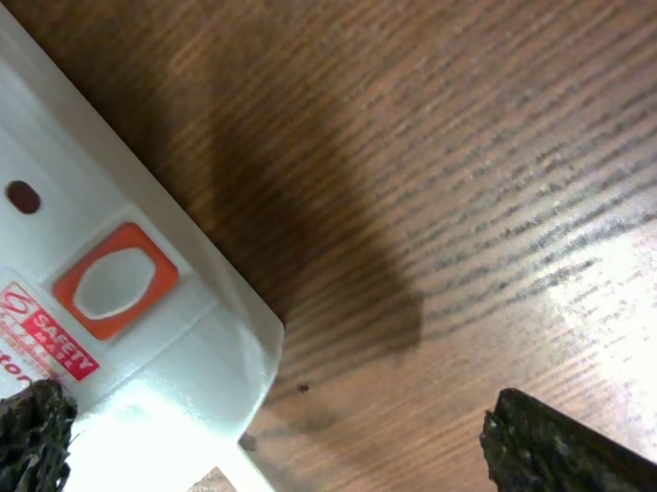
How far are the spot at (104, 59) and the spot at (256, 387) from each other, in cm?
8.3

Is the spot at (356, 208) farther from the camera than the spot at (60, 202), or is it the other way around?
spot at (356, 208)

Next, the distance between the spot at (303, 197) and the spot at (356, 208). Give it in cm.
1.3

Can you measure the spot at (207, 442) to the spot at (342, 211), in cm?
6.5

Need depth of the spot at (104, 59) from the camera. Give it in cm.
9.4

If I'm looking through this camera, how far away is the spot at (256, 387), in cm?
10.4

